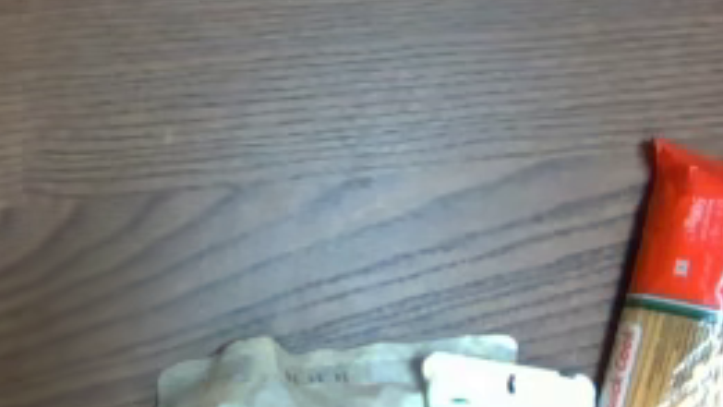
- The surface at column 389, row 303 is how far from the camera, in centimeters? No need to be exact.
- 37 centimeters
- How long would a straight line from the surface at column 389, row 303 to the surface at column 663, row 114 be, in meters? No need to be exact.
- 0.14 meters
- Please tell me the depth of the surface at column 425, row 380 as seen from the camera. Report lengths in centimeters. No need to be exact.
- 37 centimeters
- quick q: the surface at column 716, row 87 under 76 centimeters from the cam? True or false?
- true
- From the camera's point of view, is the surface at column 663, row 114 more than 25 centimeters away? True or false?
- true
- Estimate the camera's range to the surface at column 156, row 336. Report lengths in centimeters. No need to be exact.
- 35 centimeters
